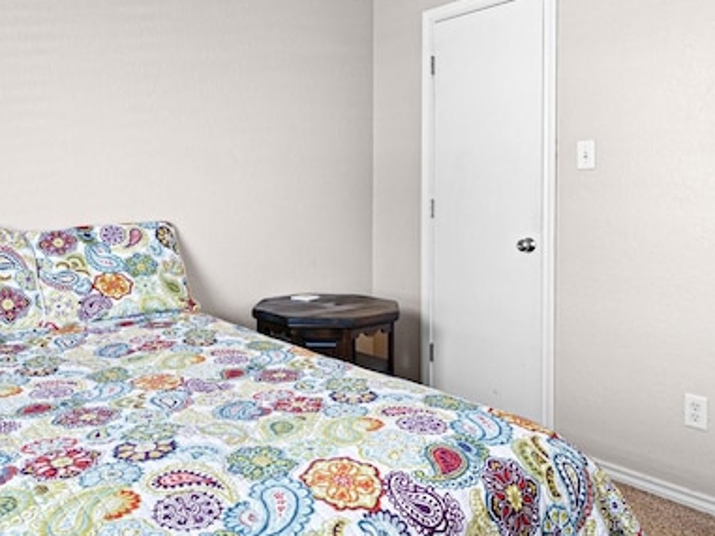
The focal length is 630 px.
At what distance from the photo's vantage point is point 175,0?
8.45 ft

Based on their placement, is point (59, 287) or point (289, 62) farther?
point (289, 62)

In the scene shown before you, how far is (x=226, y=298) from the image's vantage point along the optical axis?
2899 millimetres

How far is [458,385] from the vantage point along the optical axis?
3.19 metres

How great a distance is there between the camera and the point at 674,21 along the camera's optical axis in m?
2.30

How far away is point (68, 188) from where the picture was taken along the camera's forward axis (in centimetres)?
234

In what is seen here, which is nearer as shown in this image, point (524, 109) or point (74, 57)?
point (74, 57)

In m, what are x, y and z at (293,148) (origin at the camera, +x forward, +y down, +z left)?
(3.10, -0.60, 0.32)

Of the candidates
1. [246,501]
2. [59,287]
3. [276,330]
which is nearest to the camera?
[246,501]

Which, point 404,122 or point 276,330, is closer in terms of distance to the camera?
point 276,330

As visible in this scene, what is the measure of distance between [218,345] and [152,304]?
54cm

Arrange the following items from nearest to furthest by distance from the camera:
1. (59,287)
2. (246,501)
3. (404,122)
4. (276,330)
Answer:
(246,501) < (59,287) < (276,330) < (404,122)

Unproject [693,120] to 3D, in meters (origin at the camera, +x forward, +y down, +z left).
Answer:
(2.29, -0.53, -1.20)

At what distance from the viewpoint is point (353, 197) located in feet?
11.2

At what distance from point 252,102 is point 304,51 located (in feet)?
1.42

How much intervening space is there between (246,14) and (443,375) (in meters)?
2.01

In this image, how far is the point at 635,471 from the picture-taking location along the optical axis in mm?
2582

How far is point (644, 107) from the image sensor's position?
2.41m

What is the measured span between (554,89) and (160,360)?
1942 mm

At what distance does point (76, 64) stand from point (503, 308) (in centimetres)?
209

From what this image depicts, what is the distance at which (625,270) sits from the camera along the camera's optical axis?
99.5 inches

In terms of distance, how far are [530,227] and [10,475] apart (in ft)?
7.49

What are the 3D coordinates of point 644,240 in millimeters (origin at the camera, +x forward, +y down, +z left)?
(2463, -112, -1081)
